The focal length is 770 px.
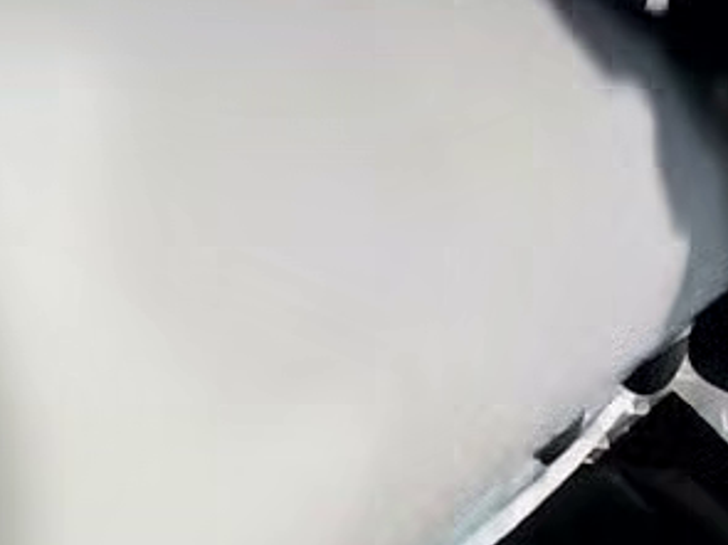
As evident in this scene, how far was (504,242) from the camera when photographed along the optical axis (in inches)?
2.29

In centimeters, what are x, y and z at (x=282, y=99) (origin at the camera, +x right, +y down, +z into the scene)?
(-0.4, -1.0, 5.0)

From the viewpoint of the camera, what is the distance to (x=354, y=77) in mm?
52

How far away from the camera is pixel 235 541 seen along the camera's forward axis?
5.1cm

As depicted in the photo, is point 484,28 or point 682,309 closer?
point 484,28

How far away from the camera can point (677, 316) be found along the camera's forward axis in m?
0.083

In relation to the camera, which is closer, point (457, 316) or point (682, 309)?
point (457, 316)

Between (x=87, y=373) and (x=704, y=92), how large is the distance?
0.057 meters

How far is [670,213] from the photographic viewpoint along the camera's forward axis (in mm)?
71

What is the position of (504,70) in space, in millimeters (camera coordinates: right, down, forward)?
(10, -14, 57)

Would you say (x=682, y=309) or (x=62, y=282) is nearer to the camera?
(x=62, y=282)

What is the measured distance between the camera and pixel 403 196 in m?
0.053

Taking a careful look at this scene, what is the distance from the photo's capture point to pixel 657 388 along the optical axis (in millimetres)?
121

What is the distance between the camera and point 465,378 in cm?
6.1

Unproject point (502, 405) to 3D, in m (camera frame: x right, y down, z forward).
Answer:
(0.012, 0.011, 0.065)

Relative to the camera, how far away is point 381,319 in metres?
0.053

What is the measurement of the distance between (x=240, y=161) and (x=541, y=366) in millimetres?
31
